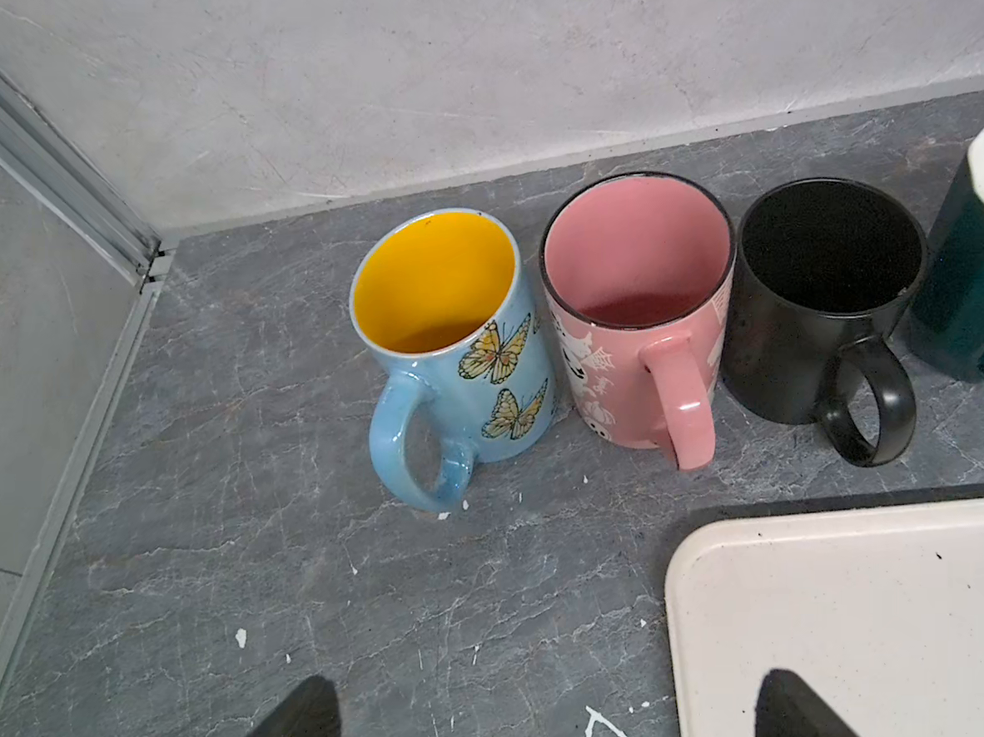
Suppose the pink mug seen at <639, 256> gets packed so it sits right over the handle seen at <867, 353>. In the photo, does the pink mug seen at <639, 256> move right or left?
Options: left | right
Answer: right
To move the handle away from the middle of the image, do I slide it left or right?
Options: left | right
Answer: right
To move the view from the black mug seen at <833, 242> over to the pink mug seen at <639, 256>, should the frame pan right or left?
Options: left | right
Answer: left
